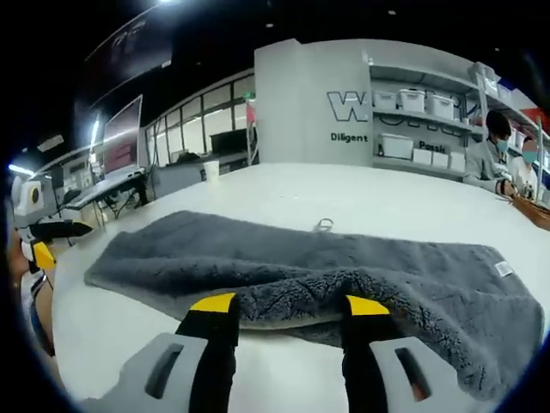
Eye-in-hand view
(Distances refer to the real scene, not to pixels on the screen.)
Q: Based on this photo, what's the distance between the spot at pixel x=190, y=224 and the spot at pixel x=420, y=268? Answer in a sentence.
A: The direct distance between the spot at pixel x=190, y=224 and the spot at pixel x=420, y=268 works out to 0.38 m.
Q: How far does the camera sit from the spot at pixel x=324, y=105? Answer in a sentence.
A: The spot at pixel x=324, y=105 is at a depth of 2.23 m.
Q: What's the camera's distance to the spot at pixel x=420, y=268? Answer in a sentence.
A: The scene depth at the spot at pixel x=420, y=268 is 0.16 m.
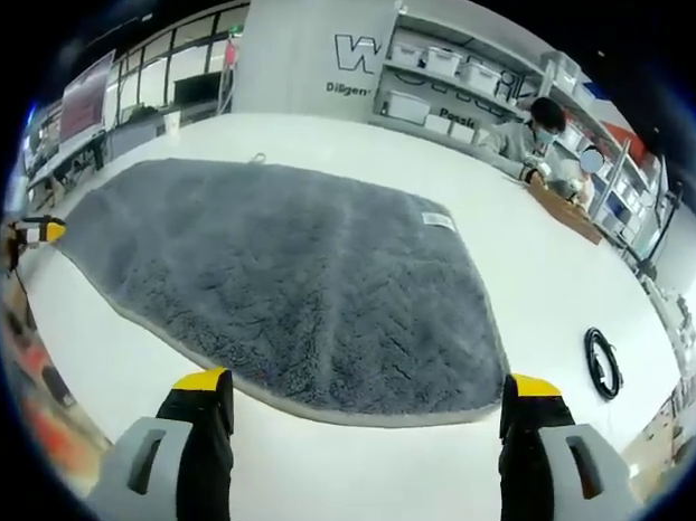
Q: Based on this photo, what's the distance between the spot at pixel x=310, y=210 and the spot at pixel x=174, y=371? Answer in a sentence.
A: The direct distance between the spot at pixel x=310, y=210 and the spot at pixel x=174, y=371 works out to 0.22 m.
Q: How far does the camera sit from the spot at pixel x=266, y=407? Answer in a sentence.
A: The spot at pixel x=266, y=407 is at a depth of 0.12 m.
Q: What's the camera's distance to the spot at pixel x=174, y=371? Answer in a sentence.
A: The scene depth at the spot at pixel x=174, y=371 is 0.12 m.
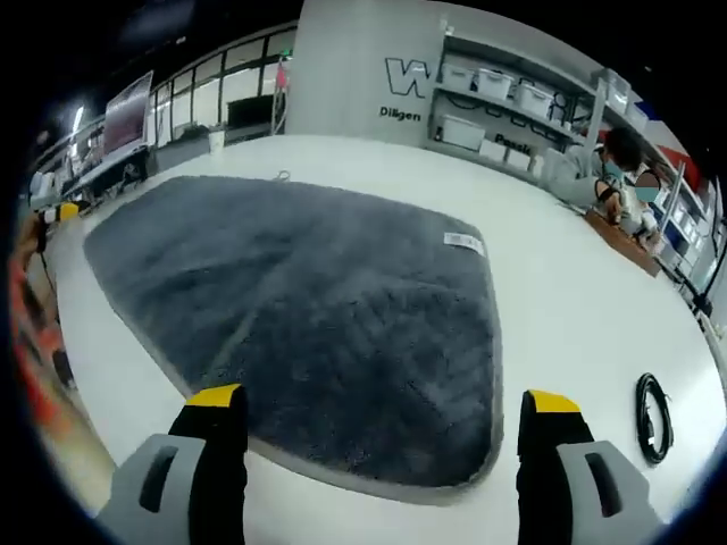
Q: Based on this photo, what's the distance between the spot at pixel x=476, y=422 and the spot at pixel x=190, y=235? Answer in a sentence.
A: The direct distance between the spot at pixel x=476, y=422 and the spot at pixel x=190, y=235 works out to 0.32 m.
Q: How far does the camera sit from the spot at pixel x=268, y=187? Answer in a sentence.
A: The spot at pixel x=268, y=187 is at a depth of 0.34 m.
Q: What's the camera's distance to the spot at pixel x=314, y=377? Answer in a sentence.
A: The scene depth at the spot at pixel x=314, y=377 is 0.13 m.
